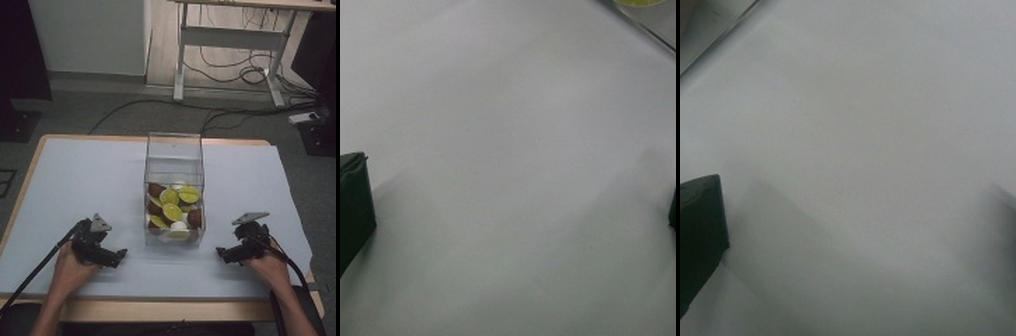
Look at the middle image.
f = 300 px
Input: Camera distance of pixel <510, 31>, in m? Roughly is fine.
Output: 0.13 meters from the camera.
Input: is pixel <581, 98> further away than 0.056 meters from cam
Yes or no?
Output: Yes.
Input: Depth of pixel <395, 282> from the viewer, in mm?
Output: Close to 84 millimeters.
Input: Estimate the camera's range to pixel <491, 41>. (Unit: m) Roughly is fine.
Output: About 0.12 meters from the camera.
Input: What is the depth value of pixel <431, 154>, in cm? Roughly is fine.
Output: Estimated at 10 centimeters.
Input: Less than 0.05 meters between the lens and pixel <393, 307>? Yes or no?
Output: No.
